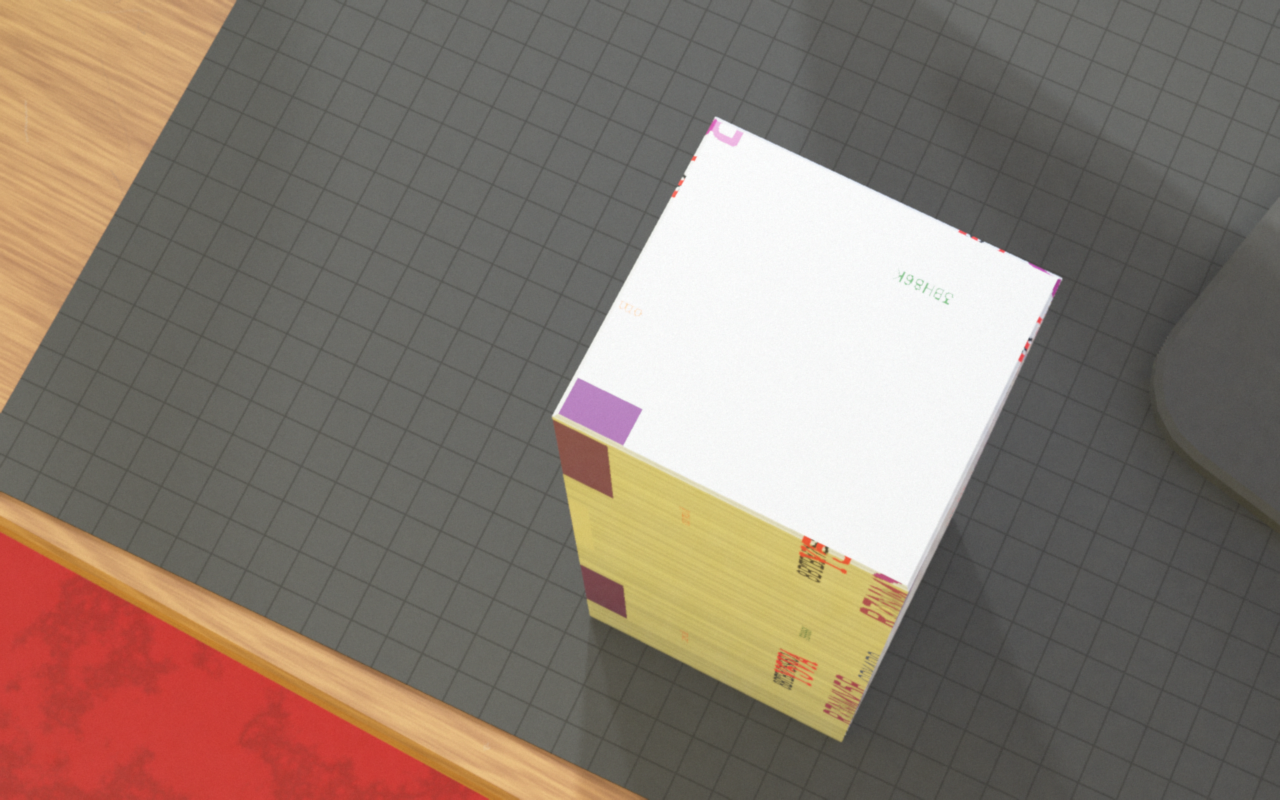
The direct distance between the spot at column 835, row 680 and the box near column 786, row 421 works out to 0.117 m.
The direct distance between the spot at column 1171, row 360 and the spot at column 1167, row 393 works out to 0.009 m.
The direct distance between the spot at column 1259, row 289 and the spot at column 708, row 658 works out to 0.181 m.
